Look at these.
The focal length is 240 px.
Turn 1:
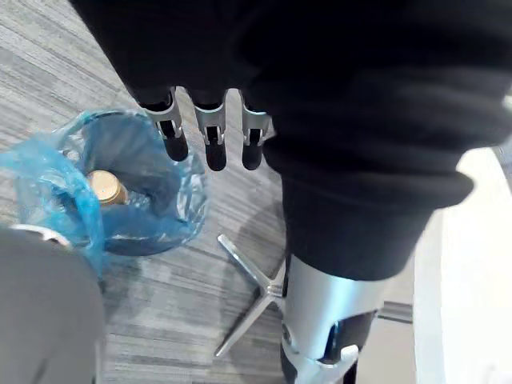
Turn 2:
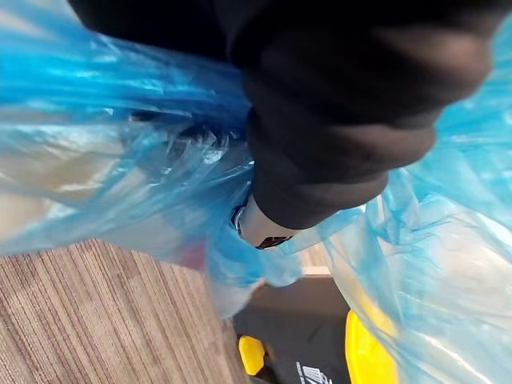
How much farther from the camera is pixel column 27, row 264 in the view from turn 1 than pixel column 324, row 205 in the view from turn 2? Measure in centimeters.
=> 4.1 cm.
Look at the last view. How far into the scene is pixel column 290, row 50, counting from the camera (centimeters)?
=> ~4.6 cm.
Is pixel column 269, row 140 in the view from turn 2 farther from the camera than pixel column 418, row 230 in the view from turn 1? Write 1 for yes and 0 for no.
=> 1
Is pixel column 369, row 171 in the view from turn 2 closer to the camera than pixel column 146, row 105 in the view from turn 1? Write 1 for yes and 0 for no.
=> 1
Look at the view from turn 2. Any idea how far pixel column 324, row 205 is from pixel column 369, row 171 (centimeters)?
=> ~2.4 cm.
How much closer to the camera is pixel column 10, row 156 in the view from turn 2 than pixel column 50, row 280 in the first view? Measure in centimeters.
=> 2.6 cm.
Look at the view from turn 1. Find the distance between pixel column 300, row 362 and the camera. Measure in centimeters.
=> ~7.2 cm.
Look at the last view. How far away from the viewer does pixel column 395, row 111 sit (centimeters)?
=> ~6.0 cm.
